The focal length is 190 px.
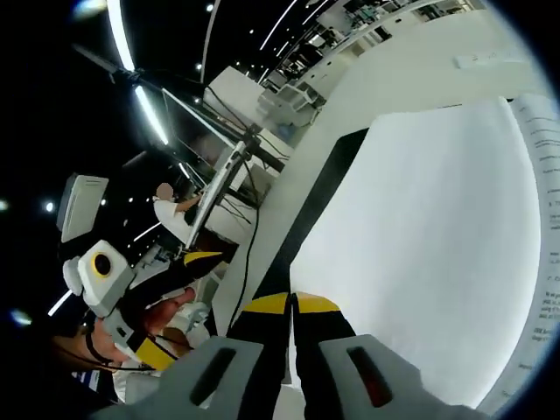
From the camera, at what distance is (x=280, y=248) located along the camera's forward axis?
274 mm

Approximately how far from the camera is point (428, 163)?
0.128 m

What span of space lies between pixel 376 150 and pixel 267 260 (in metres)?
0.227

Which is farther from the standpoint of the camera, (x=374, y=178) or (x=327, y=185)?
(x=327, y=185)

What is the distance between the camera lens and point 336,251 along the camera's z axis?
179 millimetres

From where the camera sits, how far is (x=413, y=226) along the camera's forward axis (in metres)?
0.119

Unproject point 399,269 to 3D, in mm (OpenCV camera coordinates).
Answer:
(81, 40, 112)

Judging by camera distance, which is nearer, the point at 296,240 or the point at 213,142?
the point at 296,240

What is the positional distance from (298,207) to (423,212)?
200 mm

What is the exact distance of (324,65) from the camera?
1.843 meters

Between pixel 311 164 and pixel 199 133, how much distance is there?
297 millimetres

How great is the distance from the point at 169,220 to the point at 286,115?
9.088ft

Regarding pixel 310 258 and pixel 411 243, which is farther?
pixel 310 258

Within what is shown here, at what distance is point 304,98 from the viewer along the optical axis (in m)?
2.531

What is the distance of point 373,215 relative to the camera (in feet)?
0.535

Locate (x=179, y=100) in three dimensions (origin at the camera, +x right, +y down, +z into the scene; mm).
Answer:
(-233, -248, 296)

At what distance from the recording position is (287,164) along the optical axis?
18.71 inches

